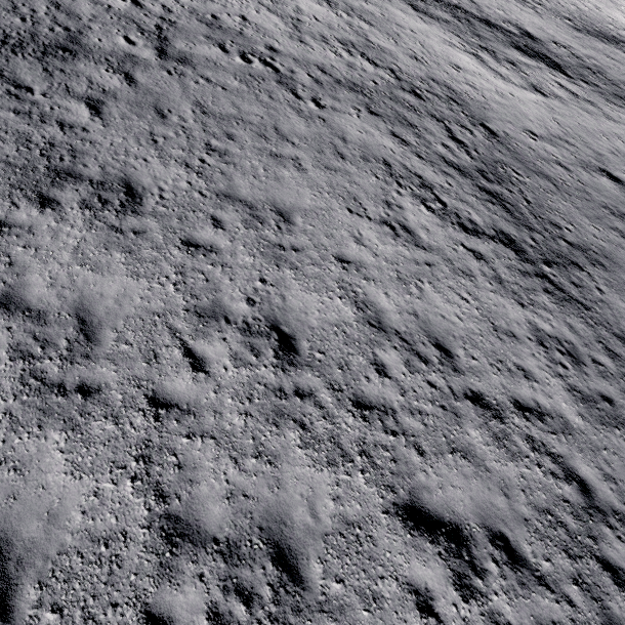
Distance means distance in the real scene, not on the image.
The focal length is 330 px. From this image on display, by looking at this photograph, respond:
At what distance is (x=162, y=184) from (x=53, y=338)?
5080 millimetres

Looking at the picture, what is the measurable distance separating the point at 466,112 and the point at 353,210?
35.8 feet

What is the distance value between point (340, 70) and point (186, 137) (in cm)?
956

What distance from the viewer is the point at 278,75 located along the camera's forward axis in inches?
552

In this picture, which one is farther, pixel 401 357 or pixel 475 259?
pixel 475 259

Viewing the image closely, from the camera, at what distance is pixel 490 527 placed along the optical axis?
254 inches

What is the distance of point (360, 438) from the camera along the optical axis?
679 centimetres

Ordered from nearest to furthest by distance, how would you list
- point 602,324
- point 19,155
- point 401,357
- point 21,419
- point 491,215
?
point 21,419 < point 401,357 < point 19,155 < point 602,324 < point 491,215

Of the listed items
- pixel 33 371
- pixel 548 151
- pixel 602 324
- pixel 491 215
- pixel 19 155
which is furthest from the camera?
pixel 548 151

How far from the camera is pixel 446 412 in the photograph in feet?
24.8

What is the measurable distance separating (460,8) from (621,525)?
3534cm

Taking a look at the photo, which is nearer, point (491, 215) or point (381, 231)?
point (381, 231)

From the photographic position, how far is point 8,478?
17.2ft

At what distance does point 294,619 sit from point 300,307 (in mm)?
5731

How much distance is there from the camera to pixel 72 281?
7208 millimetres

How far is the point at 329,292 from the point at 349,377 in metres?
2.35

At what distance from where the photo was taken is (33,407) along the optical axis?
5813mm

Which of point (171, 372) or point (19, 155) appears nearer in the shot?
point (171, 372)

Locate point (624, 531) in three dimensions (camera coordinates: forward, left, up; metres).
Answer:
(6.97, -6.50, -4.55)

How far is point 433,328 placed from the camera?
8797 millimetres

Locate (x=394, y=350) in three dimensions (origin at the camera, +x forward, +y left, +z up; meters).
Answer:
(8.14, -2.04, -0.94)

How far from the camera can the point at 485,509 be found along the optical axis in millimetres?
6594

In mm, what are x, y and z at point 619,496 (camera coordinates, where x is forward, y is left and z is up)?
(7367, -6769, -4052)
